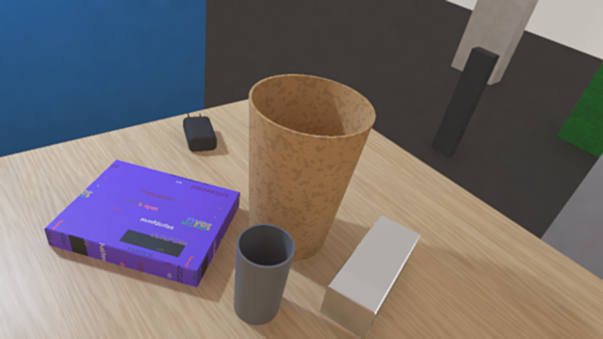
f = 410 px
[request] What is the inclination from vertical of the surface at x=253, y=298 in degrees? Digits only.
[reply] 2
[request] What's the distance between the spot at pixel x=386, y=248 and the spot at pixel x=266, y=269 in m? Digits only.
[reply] 0.11
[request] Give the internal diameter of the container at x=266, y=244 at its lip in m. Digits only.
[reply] 0.03
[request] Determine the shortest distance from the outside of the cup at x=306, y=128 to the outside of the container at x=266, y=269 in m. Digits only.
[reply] 0.02
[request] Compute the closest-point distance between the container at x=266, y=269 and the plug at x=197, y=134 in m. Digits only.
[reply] 0.17
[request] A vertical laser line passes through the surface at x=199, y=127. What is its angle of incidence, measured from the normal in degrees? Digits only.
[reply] 0
